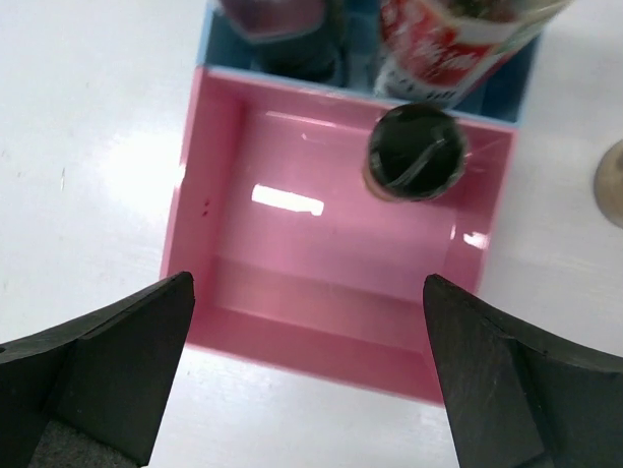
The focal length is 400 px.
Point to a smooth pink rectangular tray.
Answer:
(216,173)

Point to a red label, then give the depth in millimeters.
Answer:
(445,41), 130 millimeters

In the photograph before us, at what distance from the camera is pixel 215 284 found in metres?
0.287

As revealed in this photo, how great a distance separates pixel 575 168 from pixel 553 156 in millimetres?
17

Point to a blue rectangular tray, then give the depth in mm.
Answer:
[514, 86], 203 mm

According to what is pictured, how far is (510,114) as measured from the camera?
0.666 ft

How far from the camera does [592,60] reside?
25.3 cm

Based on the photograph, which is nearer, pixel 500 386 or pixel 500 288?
pixel 500 386

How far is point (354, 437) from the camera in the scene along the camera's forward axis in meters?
0.291

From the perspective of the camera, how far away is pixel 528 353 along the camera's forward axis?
0.074 m

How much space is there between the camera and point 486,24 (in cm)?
11.4

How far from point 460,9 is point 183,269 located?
7.48 inches

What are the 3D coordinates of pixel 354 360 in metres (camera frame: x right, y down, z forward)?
(0.026, 0.077, 0.243)

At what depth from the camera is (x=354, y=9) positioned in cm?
25.8

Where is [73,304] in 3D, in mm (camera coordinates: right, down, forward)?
(-178, 53, 302)

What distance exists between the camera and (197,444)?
0.992ft

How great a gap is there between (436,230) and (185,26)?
0.732 ft

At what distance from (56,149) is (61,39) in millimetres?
78

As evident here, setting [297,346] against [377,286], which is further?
[377,286]

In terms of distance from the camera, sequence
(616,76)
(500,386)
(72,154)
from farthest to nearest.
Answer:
(72,154), (616,76), (500,386)
